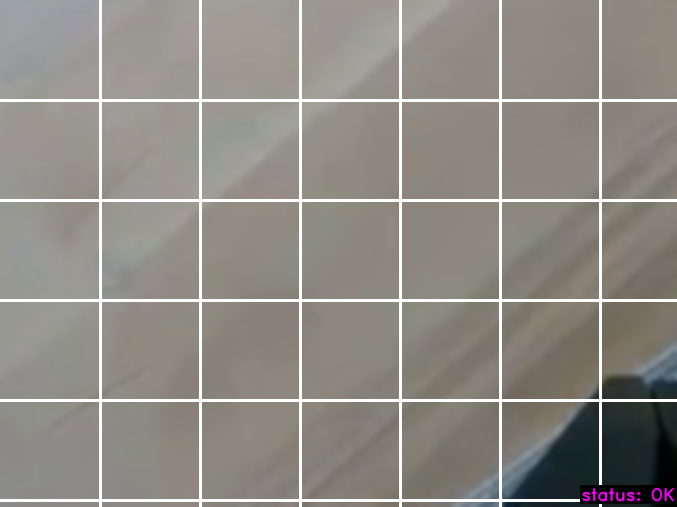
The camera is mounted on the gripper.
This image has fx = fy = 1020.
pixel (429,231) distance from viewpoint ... 191 millimetres.
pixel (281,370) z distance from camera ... 197 millimetres.
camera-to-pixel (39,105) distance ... 225 millimetres.
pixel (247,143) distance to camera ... 207 millimetres.
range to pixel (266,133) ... 206 millimetres.
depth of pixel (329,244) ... 198 millimetres.
